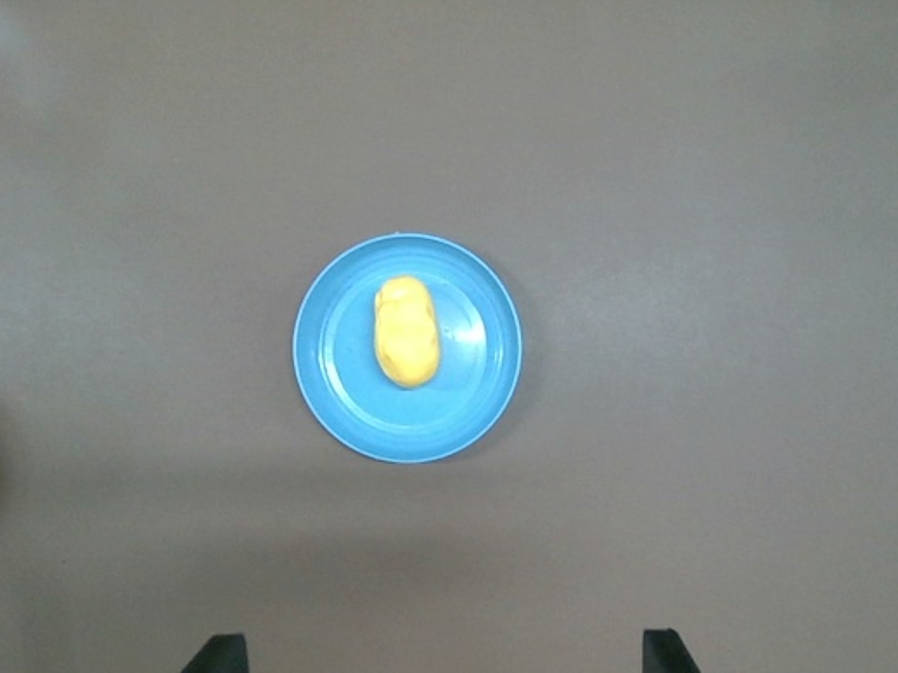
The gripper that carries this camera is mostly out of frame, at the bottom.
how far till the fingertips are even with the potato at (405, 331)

39.8 cm

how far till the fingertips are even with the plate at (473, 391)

43.0 cm

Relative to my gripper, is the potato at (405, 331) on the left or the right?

left

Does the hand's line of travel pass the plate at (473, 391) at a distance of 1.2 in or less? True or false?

true

